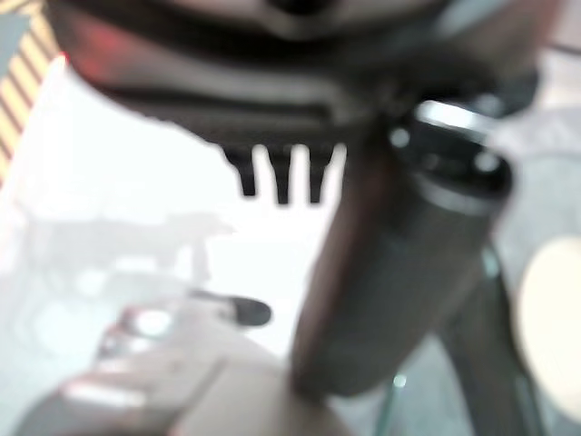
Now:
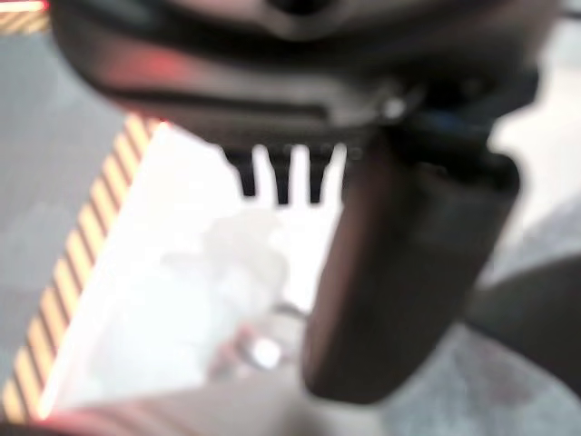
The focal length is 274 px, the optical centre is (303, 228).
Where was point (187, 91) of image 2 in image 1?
on the gripper
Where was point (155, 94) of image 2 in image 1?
on the gripper
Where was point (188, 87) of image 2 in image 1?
on the gripper
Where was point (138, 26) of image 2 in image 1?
on the gripper
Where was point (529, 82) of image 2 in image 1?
on the gripper
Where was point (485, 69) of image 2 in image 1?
on the gripper
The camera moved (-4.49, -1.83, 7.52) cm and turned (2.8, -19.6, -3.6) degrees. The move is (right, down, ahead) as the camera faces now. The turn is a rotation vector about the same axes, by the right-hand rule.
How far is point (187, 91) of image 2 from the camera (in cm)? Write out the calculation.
Match in image 1: it moves with the camera, so can't triangulate
Estimated depth ≈ 4.7 cm
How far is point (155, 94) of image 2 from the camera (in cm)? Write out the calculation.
Match in image 1: it moves with the camera, so can't triangulate
Estimated depth ≈ 4.8 cm
